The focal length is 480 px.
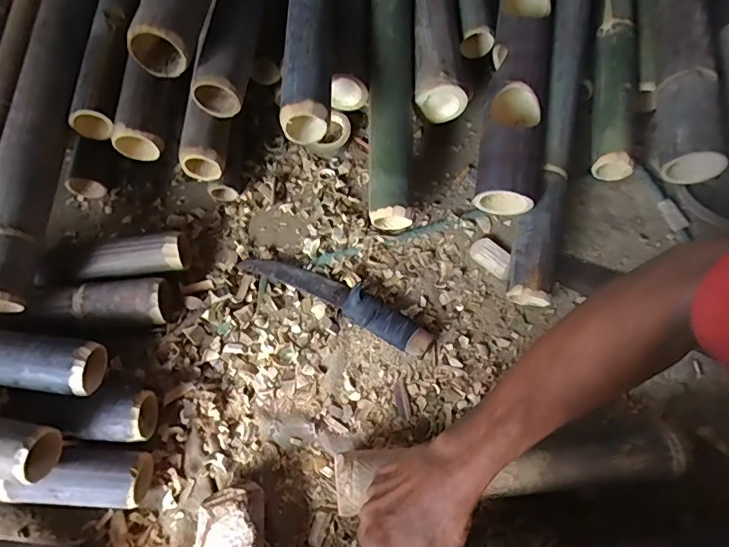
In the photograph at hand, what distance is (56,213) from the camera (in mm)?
715

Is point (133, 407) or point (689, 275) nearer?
point (689, 275)

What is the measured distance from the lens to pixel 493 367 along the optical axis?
25.10 inches

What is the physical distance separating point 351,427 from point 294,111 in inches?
15.52

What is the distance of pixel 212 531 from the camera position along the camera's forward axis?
0.519m

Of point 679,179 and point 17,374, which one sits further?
point 679,179

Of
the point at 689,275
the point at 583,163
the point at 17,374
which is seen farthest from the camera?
the point at 583,163

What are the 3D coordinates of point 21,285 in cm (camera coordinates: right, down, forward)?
(-41.0, 1.4, 57.3)

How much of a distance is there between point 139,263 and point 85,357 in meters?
0.149

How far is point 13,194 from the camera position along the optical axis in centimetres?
58.2

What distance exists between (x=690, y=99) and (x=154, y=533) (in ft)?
2.921

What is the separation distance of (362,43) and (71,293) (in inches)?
20.59

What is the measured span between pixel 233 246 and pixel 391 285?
24.0 centimetres

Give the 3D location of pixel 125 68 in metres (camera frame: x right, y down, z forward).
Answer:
(-0.335, -0.288, 0.674)

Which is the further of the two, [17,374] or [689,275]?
[17,374]

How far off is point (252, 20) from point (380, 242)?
1.174 ft

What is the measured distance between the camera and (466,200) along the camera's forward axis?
0.732 meters

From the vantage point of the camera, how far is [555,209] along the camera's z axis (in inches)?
25.73

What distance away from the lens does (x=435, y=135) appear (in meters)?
0.762

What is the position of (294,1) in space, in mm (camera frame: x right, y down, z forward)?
(-92, -359, 631)

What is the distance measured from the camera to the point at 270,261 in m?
0.695

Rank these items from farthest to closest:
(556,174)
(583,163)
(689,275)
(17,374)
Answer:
(583,163) → (556,174) → (17,374) → (689,275)

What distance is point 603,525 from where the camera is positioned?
560 mm
